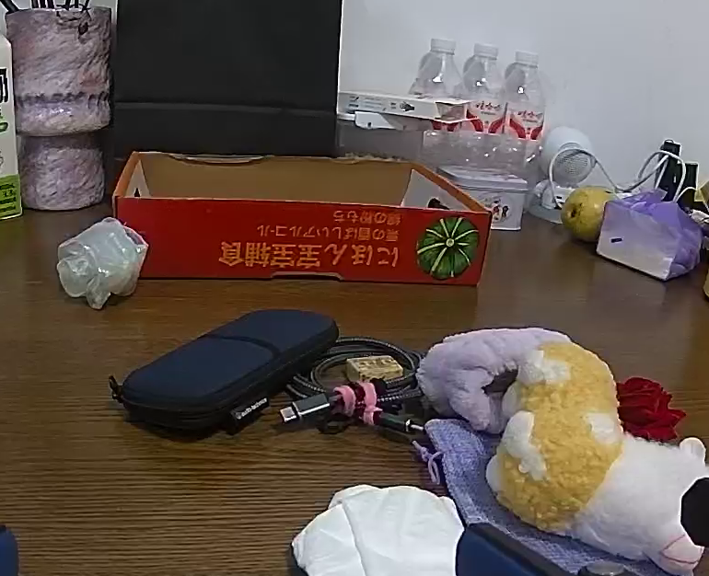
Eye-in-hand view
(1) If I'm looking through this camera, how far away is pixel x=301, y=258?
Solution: 57.8 centimeters.
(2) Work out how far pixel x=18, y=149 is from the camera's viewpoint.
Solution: 72.8 centimeters.
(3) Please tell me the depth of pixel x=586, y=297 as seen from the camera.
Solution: 63.9 centimeters.
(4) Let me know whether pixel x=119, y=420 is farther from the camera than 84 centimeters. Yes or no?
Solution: No.
